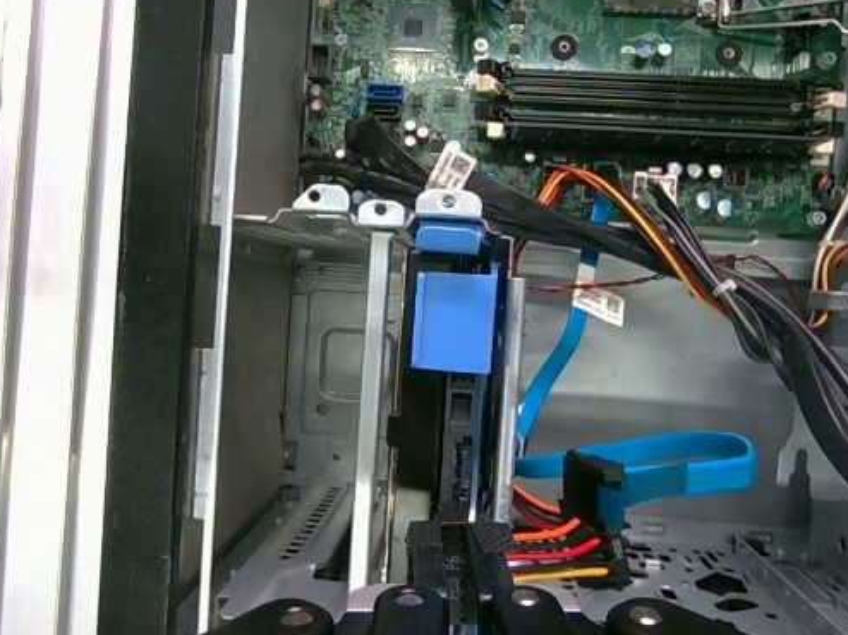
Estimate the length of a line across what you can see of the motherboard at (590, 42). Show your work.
Real span ≈ 24.6 cm
Endpoints: (313, 30), (841, 54)
Apparent span = √((841 - 313)² + (54 - 30)²) = 529 px
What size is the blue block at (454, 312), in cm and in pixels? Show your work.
Real span ≈ 2.6 cm
Endpoints: (451, 371), (457, 274)
Apparent span = √((457 - 451)² + (371 - 274)²) = 97 px
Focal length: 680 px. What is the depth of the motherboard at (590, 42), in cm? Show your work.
Depth = focal length · real span / apparent span = 680 · 24.6 / 529 = 31.6 cm
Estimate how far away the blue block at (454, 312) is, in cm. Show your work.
Depth = focal length · real span / apparent span = 680 · 2.6 / 97 = 18.2 cm
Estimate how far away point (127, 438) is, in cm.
17.2
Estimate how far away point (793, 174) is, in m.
0.311
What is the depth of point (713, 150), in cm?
30.7
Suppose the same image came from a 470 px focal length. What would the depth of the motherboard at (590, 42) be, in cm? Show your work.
Depth = focal length · real span / apparent span = 470 · 24.6 / 529 = 21.9 cm
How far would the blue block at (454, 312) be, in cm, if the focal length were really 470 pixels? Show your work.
Depth = focal length · real span / apparent span = 470 · 2.6 / 97 = 12.6 cm
